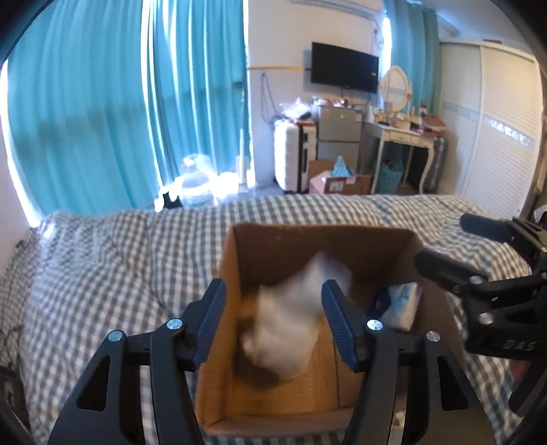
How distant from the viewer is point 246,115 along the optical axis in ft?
5.819

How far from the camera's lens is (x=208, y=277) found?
0.950 feet

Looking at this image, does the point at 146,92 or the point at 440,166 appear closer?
the point at 146,92

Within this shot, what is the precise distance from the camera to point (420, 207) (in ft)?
1.385

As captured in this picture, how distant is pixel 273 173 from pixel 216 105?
2.910 feet

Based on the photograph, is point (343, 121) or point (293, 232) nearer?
point (293, 232)

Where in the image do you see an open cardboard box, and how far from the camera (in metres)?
[308,240], 0.216 metres

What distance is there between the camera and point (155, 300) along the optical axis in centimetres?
25.7

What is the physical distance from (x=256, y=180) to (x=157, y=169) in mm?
1011

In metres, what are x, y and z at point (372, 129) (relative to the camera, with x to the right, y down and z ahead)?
(0.937, -0.938, 1.651)

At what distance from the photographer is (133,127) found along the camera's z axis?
122.1 centimetres

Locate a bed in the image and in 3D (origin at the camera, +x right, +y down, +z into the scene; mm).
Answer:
[103, 267], at (-275, 60, 260)

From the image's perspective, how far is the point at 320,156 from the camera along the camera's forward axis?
5.428ft

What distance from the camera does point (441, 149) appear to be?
5.176 feet

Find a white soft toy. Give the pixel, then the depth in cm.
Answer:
(294,318), 18.5 cm

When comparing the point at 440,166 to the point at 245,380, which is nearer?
the point at 245,380

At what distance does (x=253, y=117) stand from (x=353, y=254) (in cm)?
187.4

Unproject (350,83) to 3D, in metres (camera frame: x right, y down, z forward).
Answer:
(0.745, -1.382, 1.529)

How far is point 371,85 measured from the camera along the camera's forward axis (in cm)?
154.1

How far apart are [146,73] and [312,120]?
1.575 metres
